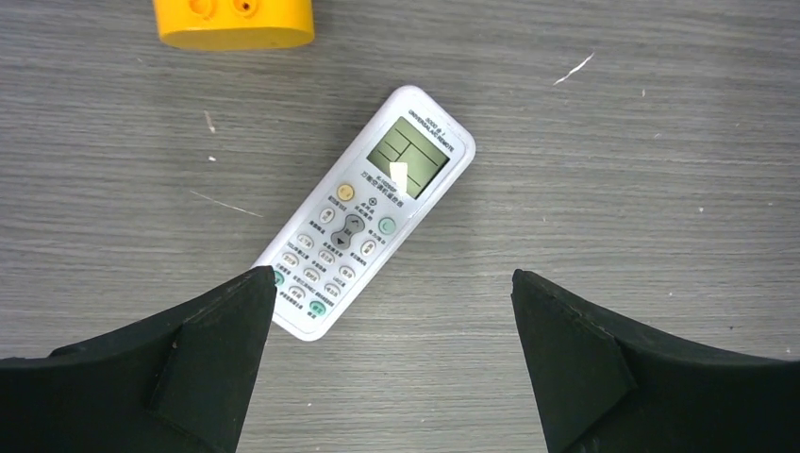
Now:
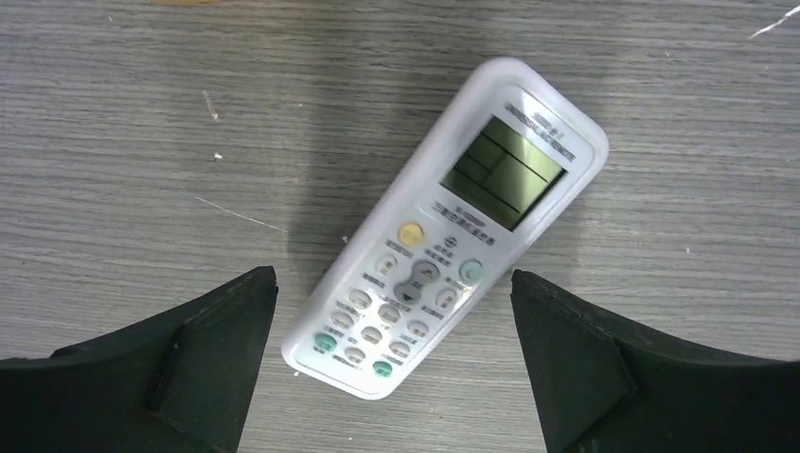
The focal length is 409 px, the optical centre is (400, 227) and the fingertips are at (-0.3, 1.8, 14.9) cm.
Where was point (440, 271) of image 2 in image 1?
[365, 224]
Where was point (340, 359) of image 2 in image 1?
[285, 295]
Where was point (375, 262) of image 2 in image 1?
[320, 212]
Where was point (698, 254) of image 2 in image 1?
[551, 222]
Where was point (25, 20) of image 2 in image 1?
[70, 58]
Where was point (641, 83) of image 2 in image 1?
[498, 109]
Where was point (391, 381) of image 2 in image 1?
[324, 321]
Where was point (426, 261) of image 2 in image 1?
[355, 215]
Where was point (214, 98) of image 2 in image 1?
[213, 116]
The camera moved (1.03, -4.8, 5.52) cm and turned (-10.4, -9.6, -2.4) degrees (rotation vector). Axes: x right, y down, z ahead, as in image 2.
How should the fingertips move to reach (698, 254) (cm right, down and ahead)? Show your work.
In image 1: (551, 222)
Lens distortion: small
Without the rotation = (551, 222) rotated by (10.4, 9.6, 2.4) degrees = (640, 152)
Disparity in y = 152 − 254 = -102 px
Pixels from centre = 152 − 227 = -75 px
Depth = (focal length × move down − pixels from centre × move ahead) ÷ disparity = (409 × (-4.8) − (-75) × 5.52) ÷ (-102) = (-1963.2 − (-414)) ÷ (-102) = -1549.2 ÷ (-102) = 15.2 cm
Right of the camera = (x − centre x) × depth ÷ focal length = (698 − 400) × 15.2 ÷ 409 = 11.1 cm
Down from the camera = (y − centre y) × depth ÷ focal length = (254 − 227) × 15.2 ÷ 409 = 1.0 cm
Offset = (right, down, depth) − fingertips = (11.1, 1.0, 15.2) − (-0.3, 1.8, 14.9) = (11.4, -0.8, 0.3) cm
If I closed now, would that point be between the fingertips? no
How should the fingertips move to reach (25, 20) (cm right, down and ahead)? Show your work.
In image 1: (70, 58)
Lens distortion: small
Without the rotation = (70, 58) rotated by (10.4, 9.6, 2.4) degrees = (155, -24)
Disparity in x = 155 − 25 = 130 px
Pixels from centre = 155 − 400 = -245 px
Depth = (focal length × move right − pixels from centre × move ahead) ÷ disparity = (409 × 1.03 − (-245) × 5.52) ÷ 130 = (421.27 − (-1352.4)) ÷ 130 = 1773.67 ÷ 130 = 13.6 cm
Right of the camera = (x − centre x) × depth ÷ focal length = (25 − 400) × 13.6 ÷ 409 = -12.5 cm
Down from the camera = (y − centre y) × depth ÷ focal length = (20 − 227) × 13.6 ÷ 409 = -6.9 cm
Offset = (right, down, depth) − fingertips = (-12.5, -6.9, 13.6) − (-0.3, 1.8, 14.9) = (-12.2, -8.7, -1.3) cm
If I closed now, would that point be between the fingertips? no
